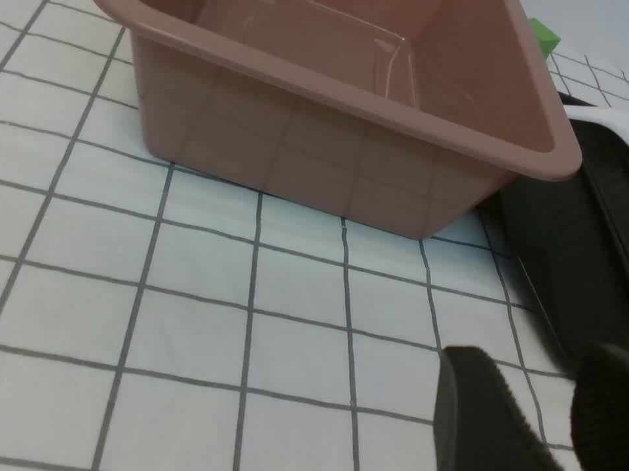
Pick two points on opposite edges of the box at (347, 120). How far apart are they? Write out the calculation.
Physical size ≈ 20.5 cm
Edge pixels: (141, 120), (568, 120)
Apparent size = 568 - 141 = 427 px
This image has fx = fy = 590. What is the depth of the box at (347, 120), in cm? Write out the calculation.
Depth = focal length · physical size / apparent size = 590 · 20.5 / 427 = 28.3 cm
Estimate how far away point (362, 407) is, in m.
0.247
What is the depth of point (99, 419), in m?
0.206
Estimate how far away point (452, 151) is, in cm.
26.0
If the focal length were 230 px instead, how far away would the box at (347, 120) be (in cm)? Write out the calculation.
Depth = focal length · physical size / apparent size = 230 · 20.5 / 427 = 11.0 cm
